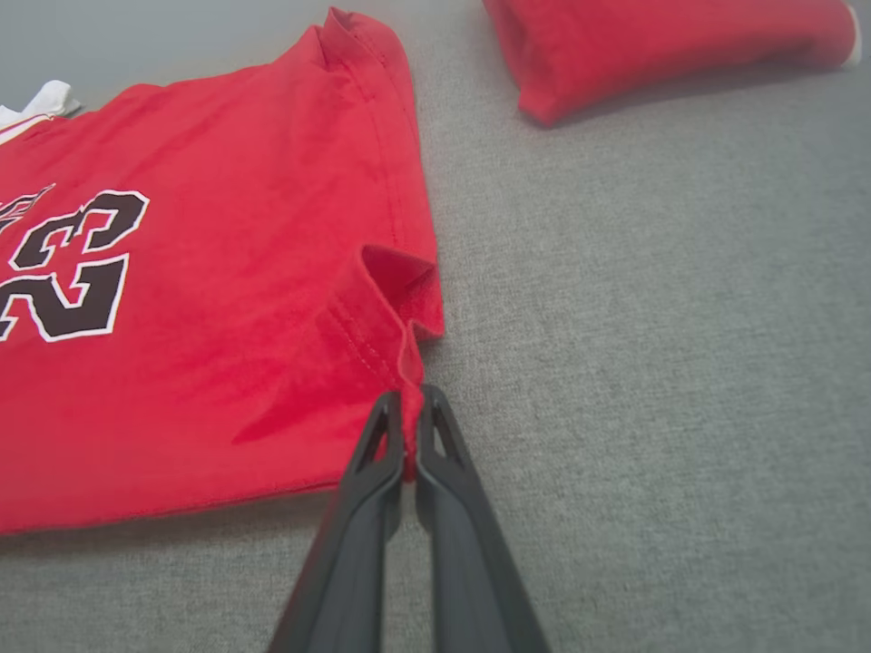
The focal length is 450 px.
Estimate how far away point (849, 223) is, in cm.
15.4
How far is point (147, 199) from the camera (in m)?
0.226
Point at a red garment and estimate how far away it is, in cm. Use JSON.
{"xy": [588, 48], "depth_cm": 18.3}
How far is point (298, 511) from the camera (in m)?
0.143
